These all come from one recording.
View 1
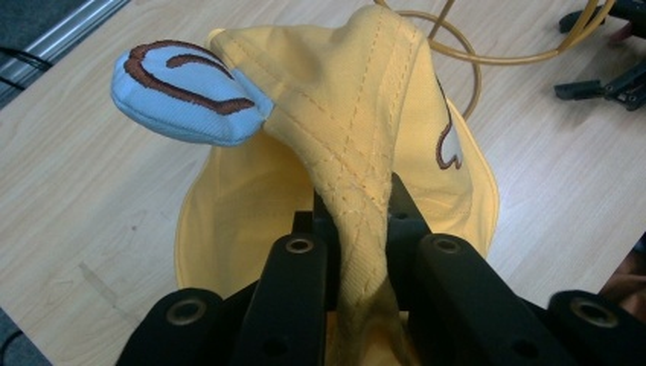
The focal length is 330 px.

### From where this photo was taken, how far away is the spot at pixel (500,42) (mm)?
About 385 millimetres.

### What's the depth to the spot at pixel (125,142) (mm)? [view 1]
About 357 millimetres.

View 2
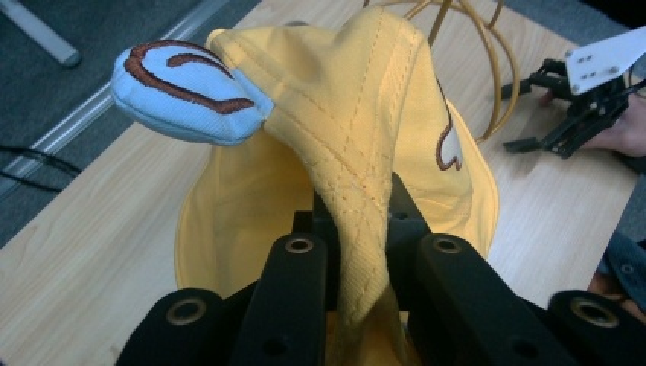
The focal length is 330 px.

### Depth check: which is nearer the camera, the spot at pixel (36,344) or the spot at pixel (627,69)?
The spot at pixel (627,69).

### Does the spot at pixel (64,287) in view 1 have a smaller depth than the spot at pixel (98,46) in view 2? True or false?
True.

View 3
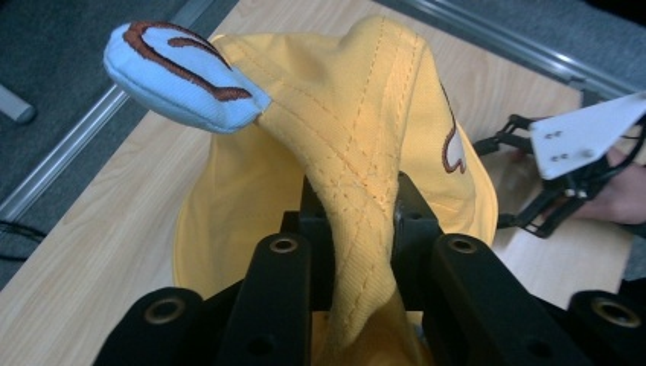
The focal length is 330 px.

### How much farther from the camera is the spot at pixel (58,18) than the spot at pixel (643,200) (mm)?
About 947 millimetres.

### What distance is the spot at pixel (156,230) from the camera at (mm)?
About 393 millimetres.

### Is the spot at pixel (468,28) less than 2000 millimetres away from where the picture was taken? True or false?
True.

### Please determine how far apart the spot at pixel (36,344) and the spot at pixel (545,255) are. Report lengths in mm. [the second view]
About 609 millimetres.

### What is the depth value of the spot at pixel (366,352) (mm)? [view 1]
About 76 millimetres.

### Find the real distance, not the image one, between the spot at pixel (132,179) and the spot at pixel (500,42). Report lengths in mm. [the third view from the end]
About 444 millimetres.

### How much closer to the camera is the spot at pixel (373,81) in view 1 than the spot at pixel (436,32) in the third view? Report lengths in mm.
364 millimetres.

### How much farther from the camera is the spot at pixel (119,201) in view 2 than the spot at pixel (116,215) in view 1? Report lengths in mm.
76 millimetres.

